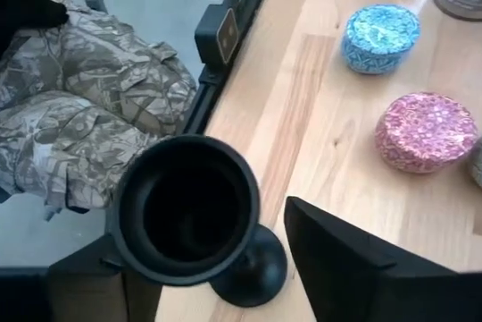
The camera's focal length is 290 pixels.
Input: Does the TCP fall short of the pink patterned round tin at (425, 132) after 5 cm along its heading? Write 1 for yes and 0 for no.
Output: 1
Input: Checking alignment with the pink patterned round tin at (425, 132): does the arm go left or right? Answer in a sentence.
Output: To bring the tool in line with the pink patterned round tin at (425, 132), nudge it right.
